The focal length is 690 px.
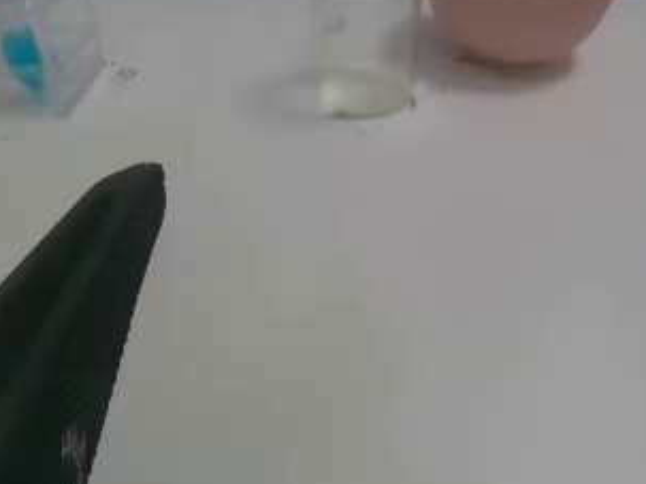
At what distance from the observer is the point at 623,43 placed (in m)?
0.558

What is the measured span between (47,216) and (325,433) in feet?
0.695

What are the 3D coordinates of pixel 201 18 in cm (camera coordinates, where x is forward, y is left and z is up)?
(60.6, 10.5, 19.6)

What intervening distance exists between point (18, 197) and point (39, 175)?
0.070 ft

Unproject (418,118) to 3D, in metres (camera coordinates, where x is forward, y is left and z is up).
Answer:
(0.472, -0.066, 0.085)

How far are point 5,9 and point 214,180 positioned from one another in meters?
0.177

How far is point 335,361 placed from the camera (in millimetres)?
311

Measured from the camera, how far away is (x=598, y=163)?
1.403ft

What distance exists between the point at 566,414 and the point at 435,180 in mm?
173

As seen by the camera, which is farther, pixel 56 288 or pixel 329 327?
pixel 329 327

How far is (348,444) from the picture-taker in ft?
0.913

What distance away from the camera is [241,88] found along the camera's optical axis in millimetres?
508

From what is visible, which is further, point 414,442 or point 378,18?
point 378,18

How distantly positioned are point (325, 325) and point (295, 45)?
0.308 meters

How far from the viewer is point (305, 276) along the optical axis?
0.354 metres

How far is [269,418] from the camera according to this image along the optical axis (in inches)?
11.36

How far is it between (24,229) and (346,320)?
189 mm

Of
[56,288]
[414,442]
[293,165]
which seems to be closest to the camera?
[56,288]

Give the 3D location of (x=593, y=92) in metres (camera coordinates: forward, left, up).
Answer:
(0.496, -0.200, 0.110)

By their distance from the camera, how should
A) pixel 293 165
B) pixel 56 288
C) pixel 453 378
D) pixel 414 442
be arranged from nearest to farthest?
pixel 56 288 → pixel 414 442 → pixel 453 378 → pixel 293 165

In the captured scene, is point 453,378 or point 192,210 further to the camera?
point 192,210

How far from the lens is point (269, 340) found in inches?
12.65

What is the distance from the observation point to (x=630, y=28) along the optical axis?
58.1 centimetres
